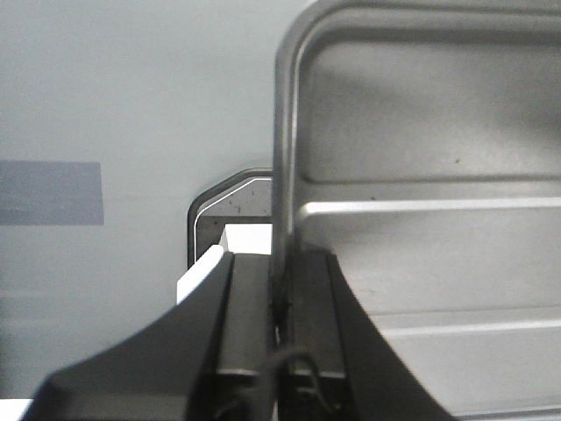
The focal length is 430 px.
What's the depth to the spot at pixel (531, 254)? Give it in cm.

15.4 cm

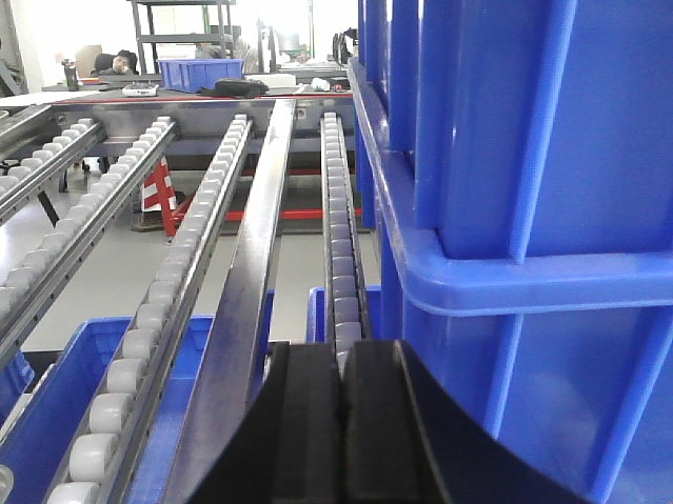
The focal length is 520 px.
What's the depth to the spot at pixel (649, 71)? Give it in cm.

19.1 cm

